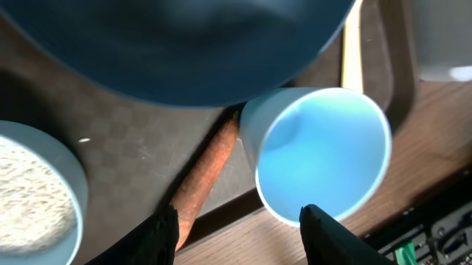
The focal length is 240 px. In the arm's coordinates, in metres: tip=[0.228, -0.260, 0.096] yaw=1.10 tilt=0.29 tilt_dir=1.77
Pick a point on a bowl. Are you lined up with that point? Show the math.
Bowl: pixel (35, 140)
Where the gripper would land: (209, 145)
Offset right in the picture ~ -0.106 m
Offset up in the picture ~ 0.014 m
Picture right, in the arm's axes = (cos(yaw), sin(yaw)) = (cos(1.10), sin(1.10)) = (0.454, 0.891)
Picture up, in the arm's axes = (-sin(yaw), cos(yaw)) = (-0.891, 0.454)
Move = offset right * picture right + offset up * picture up = -0.106 * (0.454, 0.891) + 0.014 * (-0.891, 0.454) = (-0.061, -0.088) m
New position = tip + move = (0.228, -0.260) + (-0.061, -0.088) = (0.167, -0.348) m
Distance to move = sqrt((-0.061)**2 + (-0.088)**2) = 0.107 m
Lined up (within 0.02 m)? 0.107 >= 0.02, so no
